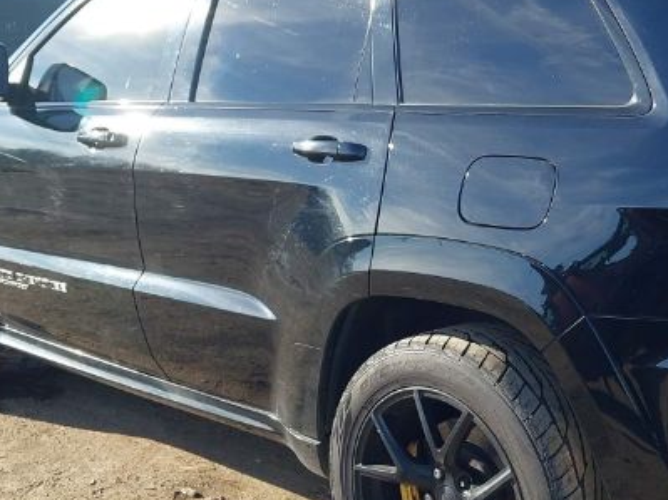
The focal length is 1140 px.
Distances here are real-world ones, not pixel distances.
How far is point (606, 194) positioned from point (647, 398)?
44 cm

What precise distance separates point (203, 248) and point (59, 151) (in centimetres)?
85

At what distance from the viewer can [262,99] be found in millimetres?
3368

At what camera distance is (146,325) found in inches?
147

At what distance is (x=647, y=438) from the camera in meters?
2.34

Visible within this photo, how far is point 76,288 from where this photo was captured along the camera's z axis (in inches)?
158

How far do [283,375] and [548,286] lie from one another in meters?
1.04

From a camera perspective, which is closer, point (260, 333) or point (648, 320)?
point (648, 320)

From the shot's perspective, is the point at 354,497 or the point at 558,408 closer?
the point at 558,408

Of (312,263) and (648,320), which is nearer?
(648,320)

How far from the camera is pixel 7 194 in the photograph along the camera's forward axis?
429 cm

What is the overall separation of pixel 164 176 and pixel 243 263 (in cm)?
43

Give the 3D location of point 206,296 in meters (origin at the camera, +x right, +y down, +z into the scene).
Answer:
(-0.37, 0.14, 3.46)

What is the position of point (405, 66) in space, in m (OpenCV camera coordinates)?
(0.19, -0.48, 2.99)

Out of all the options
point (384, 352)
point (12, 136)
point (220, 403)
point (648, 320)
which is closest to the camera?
point (648, 320)

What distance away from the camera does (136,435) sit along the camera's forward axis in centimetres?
461

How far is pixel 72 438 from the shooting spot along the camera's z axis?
4.59 m

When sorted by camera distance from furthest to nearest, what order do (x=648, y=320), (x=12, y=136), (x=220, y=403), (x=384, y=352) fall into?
(x=12, y=136)
(x=220, y=403)
(x=384, y=352)
(x=648, y=320)

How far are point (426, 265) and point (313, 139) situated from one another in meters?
0.58

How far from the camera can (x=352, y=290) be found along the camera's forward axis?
292cm

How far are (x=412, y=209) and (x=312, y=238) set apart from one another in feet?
1.25

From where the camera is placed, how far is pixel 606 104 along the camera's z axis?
2.50m

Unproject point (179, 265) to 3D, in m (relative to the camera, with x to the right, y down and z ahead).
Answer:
(-0.46, 0.05, 3.55)
